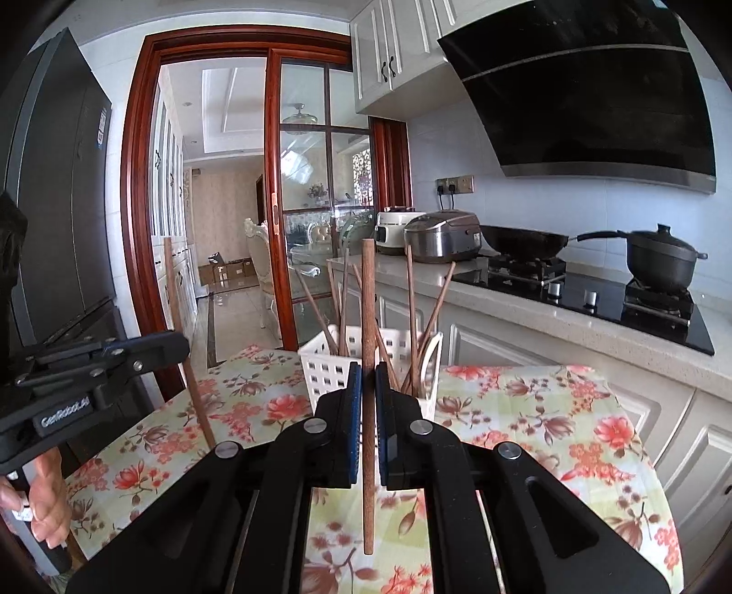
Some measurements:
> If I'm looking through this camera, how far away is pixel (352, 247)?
Around 1.73 meters.
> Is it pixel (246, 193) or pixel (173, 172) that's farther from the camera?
Pixel (246, 193).
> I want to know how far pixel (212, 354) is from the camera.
Around 2.24 meters.
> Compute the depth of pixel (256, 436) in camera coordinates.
Around 0.36 meters.
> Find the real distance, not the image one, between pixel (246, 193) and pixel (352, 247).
Around 4.75 meters.
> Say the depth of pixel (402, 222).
Around 1.37 meters.
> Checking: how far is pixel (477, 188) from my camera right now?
Around 1.23 meters.
